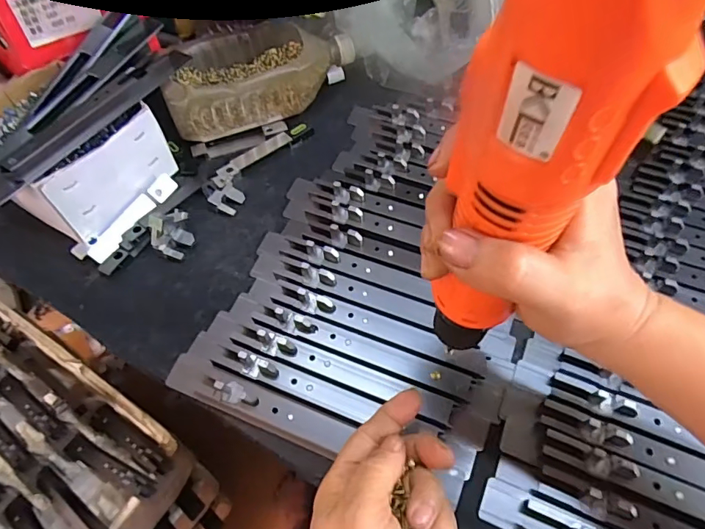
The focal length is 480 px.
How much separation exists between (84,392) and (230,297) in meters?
0.46

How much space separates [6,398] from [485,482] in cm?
74.4

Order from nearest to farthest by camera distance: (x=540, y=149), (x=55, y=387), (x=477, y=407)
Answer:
(x=540, y=149) → (x=477, y=407) → (x=55, y=387)

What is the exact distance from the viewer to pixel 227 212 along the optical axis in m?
0.45

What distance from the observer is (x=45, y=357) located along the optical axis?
753 mm

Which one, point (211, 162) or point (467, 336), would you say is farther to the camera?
point (211, 162)

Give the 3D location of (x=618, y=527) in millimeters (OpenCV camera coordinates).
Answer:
(155, 153, 282)

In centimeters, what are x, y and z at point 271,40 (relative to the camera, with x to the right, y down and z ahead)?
(-9.0, -24.9, 53.8)

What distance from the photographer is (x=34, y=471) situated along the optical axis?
25.44 inches

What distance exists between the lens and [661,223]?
40.2cm

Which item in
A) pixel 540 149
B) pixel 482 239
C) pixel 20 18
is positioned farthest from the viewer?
pixel 20 18

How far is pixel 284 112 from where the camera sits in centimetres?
50.5

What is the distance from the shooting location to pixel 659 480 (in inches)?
11.54

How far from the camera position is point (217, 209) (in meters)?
0.45

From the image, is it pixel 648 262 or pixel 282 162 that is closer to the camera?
pixel 648 262

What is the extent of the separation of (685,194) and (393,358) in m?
0.29

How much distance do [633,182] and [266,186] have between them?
0.34 meters

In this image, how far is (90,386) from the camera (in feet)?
2.29

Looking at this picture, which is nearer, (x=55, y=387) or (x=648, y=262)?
(x=648, y=262)

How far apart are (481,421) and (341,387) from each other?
9.8 centimetres

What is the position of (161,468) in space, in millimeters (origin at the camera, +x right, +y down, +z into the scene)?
(-235, 252, 598)

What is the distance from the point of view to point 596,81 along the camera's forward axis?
4.26 inches

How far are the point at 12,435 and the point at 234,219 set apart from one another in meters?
0.50
